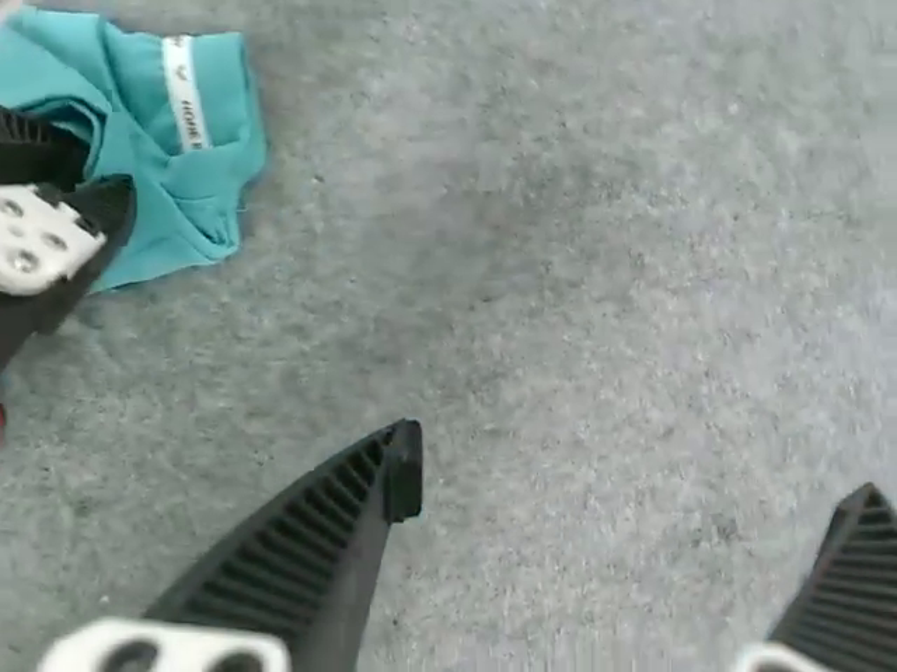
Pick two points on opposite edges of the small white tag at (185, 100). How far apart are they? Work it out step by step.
True size: about 4.2 cm
Edge pixels: (174, 37), (195, 149)
Size in the image = sqrt((195 - 174)^2 + (149 - 37)^2) = 114 px
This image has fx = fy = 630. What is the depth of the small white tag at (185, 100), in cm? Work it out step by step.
Depth = focal length * true size / size in the image = 630 * 4.2 / 114 = 23.2 cm
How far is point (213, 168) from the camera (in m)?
0.240
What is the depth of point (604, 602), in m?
0.301
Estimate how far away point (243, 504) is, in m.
0.256
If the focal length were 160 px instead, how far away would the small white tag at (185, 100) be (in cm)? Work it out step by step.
Depth = focal length * true size / size in the image = 160 * 4.2 / 114 = 5.9 cm
